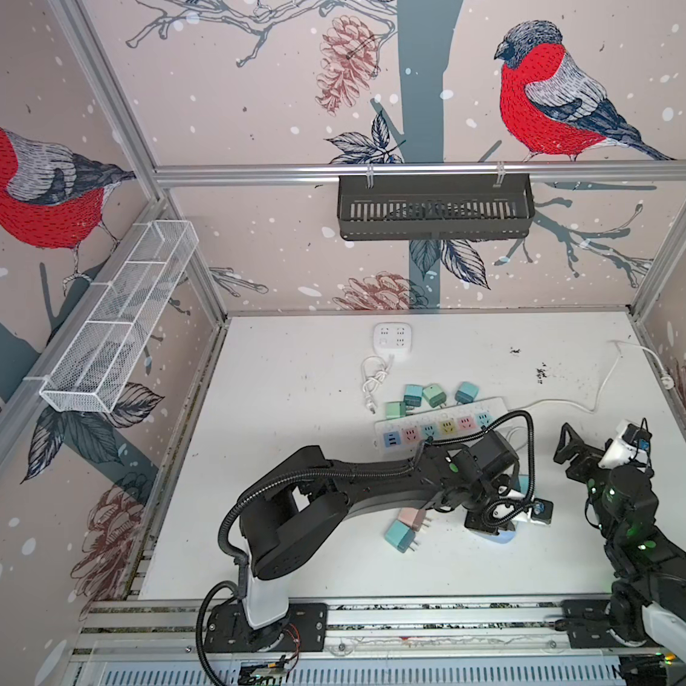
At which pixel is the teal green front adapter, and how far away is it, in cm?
(404, 538), 82.2 cm
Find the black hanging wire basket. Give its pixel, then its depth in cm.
(372, 208), 95.8 cm
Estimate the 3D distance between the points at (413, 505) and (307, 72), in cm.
79.8
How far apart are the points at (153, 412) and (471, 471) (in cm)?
73.1
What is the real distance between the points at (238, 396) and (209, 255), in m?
0.37
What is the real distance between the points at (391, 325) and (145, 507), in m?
0.69
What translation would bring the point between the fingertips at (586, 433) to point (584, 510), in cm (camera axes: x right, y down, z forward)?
-3.3, 12.4, -6.9
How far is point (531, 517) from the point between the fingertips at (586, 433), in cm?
23.7
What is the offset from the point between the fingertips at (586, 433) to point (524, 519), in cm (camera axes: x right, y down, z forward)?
-15.7, 11.2, -14.1
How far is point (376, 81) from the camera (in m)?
0.84
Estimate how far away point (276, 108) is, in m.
0.87
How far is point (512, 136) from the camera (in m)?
0.92
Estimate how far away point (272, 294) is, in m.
1.24
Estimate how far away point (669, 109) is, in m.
0.87
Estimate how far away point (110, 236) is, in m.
0.85
